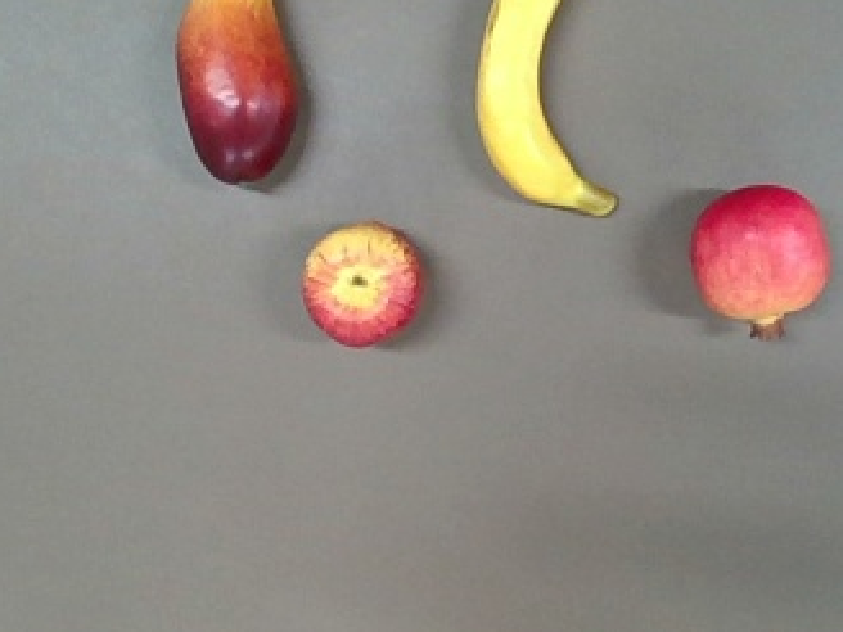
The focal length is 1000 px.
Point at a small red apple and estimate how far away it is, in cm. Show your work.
Pixel: (361, 278)
Edges: (319, 326), (406, 239)
Apparent size = √((406 - 319)² + (326 - 239)²) = 123 px
Actual size ≈ 7.0 cm
Depth = focal length · actual size / apparent size = 1000 · 7.0 / 123 = 56.9 cm
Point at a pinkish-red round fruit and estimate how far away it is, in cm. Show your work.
Pixel: (762, 260)
Edges: (709, 305), (811, 203)
Apparent size = √((811 - 709)² + (305 - 203)²) = 144 px
Actual size ≈ 7.7 cm
Depth = focal length · actual size / apparent size = 1000 · 7.7 / 144 = 53.5 cm
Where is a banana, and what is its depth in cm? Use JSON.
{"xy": [528, 152], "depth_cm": 57.4}
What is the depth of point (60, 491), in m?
0.673
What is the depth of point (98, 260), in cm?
64.2
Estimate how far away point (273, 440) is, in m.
0.655
